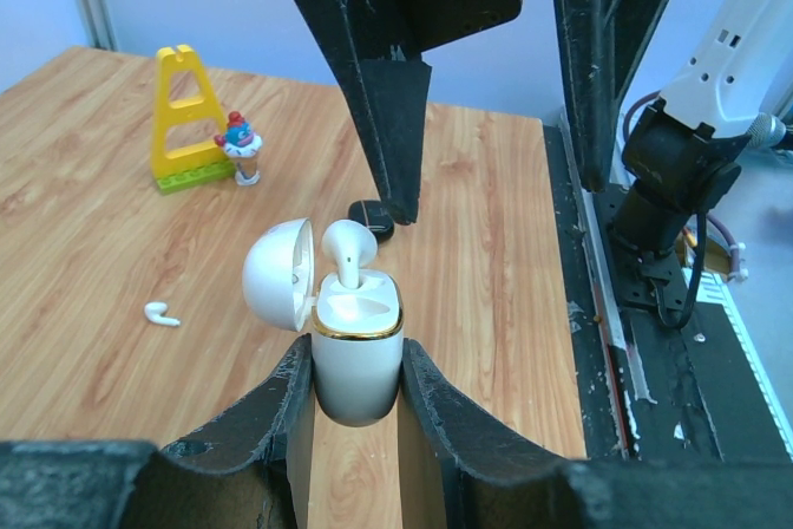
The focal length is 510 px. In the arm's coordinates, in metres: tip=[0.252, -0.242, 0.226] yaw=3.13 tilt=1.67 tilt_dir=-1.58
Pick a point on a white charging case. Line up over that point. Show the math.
White charging case: at (356, 315)
Spot straight below the gripper: (359, 347)
Offset right in the picture ≈ -0.002 m
Offset up in the picture ≈ -0.014 m (measured parallel to the ground, though from here the point appears above the landing spot)
Picture right, in the arm's axes = (cos(yaw), sin(yaw)) = (cos(3.13), sin(3.13)) = (-1.000, 0.012)
Picture up, in the arm's axes = (-sin(yaw), cos(yaw)) = (-0.012, -1.000)
Move = offset right × picture right + offset up × picture up = -0.002 × (-1.000, 0.012) + (-0.014) × (-0.012, -1.000) = (0.002, 0.014) m
Goal = tip + move = (0.252, -0.242) + (0.002, 0.014) = (0.254, -0.228) m
Length of the move = √(0.002² + 0.014²) = 0.014 m
Lined up to begin with (within 0.02 m)? 0.014 < 0.02, so yes
